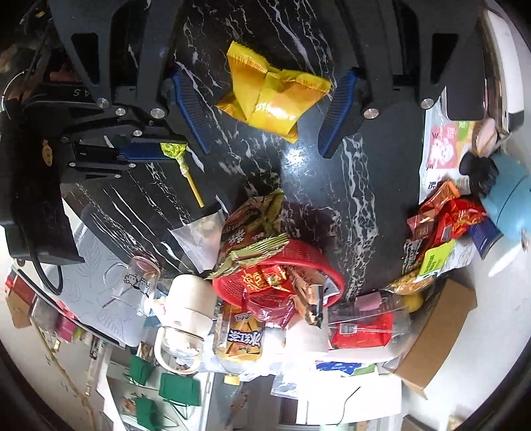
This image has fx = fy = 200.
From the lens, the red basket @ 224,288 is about 28 centimeters away.
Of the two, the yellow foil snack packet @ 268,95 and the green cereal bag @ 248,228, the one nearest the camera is the yellow foil snack packet.
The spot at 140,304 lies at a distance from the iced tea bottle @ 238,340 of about 20 centimeters.
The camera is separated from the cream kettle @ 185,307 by 30 centimeters.
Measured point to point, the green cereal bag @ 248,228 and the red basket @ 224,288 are 16 centimeters apart.
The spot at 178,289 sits 33 centimeters from the camera.
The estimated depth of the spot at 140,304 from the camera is 29 centimeters.
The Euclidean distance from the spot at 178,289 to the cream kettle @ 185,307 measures 4 centimeters.
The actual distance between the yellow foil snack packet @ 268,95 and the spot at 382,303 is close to 44 centimeters.
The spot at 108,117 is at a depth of 9 centimeters.
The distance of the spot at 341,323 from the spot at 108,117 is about 51 centimeters.
